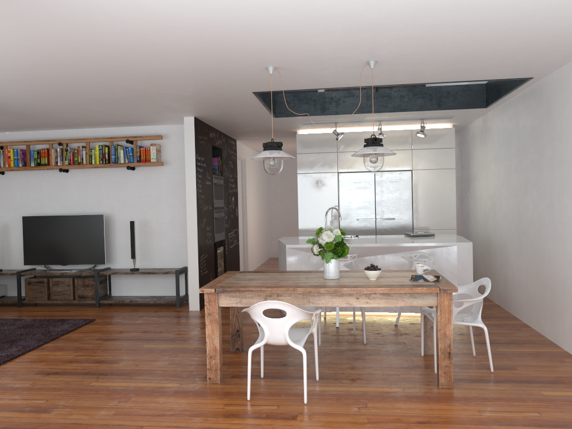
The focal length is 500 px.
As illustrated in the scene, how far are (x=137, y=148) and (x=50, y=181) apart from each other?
1.48 metres

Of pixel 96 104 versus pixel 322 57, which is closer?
pixel 322 57

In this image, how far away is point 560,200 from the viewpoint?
443 centimetres

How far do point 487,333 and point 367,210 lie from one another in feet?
12.8

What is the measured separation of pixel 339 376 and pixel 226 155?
491cm

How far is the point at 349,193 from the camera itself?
7673 mm

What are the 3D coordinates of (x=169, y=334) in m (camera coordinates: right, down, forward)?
(-1.24, 1.28, 5.28)

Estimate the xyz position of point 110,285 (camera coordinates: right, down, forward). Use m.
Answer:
(-2.53, 1.02, 7.14)

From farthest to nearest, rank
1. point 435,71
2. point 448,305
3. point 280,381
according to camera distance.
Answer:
point 435,71 → point 280,381 → point 448,305

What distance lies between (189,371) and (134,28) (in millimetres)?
2648

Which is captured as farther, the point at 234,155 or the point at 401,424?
the point at 234,155

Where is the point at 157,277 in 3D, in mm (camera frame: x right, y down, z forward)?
(-1832, 902, 7050)

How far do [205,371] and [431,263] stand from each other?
2.69 meters

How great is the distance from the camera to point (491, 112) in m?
6.46

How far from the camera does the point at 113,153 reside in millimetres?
6872

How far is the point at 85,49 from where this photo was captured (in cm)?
357

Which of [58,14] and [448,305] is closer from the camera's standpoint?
[58,14]

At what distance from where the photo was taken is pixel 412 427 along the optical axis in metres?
2.98

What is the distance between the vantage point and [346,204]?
7.68 m

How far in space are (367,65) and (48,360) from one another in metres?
3.84

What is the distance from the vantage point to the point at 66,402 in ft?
11.5

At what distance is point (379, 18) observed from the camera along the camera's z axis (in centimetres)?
309

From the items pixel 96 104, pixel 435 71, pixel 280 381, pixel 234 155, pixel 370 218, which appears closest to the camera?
pixel 280 381
